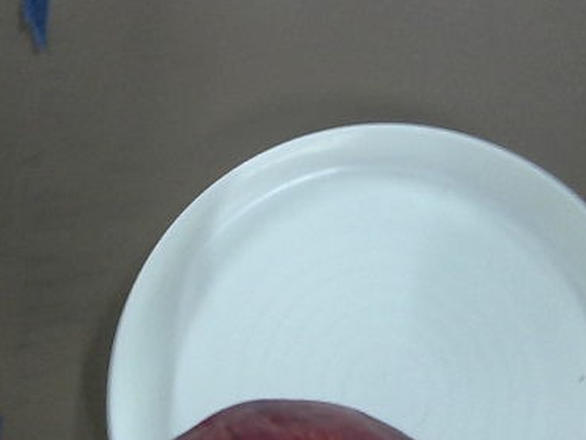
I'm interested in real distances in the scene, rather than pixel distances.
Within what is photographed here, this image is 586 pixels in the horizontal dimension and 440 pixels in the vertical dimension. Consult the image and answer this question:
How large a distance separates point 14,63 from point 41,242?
2.53 inches

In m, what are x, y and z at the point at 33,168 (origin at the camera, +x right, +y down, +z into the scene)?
(-0.091, -0.018, 0.250)

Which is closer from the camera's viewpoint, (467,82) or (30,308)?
(30,308)

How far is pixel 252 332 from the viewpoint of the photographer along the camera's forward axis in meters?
0.250

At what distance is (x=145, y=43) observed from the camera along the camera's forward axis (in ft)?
0.840

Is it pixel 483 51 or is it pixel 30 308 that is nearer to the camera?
pixel 30 308

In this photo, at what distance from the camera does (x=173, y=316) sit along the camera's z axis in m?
0.244

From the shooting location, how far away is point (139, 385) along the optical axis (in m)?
0.240

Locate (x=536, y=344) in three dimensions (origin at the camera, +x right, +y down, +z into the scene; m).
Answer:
(0.084, 0.043, 0.261)

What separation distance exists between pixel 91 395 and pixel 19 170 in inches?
3.22

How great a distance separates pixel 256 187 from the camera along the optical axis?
248mm

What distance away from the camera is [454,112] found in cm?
26.8

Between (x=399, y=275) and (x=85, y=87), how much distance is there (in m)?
0.129

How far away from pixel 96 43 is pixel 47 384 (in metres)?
0.120

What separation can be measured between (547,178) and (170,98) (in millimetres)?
133

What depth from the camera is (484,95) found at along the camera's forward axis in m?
0.270

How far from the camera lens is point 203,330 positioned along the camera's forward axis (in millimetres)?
247

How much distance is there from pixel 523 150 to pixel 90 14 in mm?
164

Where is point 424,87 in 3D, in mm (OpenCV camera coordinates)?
(48, -48, 268)

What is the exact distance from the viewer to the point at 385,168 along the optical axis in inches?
10.05
